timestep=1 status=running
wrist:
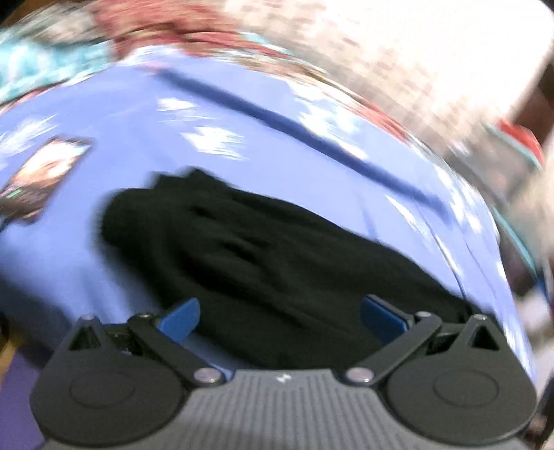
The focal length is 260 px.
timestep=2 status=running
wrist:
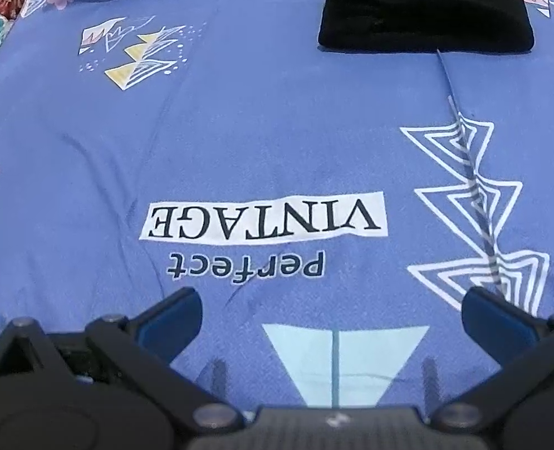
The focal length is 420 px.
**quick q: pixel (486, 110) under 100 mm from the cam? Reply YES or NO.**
NO

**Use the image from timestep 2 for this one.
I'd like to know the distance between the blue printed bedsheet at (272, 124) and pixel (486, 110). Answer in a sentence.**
The blue printed bedsheet at (272, 124) and pixel (486, 110) sit about 172 mm from each other.

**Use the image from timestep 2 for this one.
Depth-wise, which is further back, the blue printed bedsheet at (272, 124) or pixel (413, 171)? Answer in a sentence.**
Between the blue printed bedsheet at (272, 124) and pixel (413, 171), the object deeper in the scene is the blue printed bedsheet at (272, 124).

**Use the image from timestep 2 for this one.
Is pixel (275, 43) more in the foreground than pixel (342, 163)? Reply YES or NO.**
NO

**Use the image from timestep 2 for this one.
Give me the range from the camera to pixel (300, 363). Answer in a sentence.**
Measured from the camera, pixel (300, 363) is 209 mm away.

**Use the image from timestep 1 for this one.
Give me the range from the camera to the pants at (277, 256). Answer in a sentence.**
The estimated depth of the pants at (277, 256) from the camera is 239 mm.

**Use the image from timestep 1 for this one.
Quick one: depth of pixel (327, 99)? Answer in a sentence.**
Measured from the camera, pixel (327, 99) is 699 mm away.

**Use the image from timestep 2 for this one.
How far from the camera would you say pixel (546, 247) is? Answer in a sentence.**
Pixel (546, 247) has a depth from the camera of 203 mm.

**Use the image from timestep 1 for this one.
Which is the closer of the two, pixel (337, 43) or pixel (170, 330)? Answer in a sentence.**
The nearer to the camera, of pixel (337, 43) and pixel (170, 330), is pixel (170, 330).

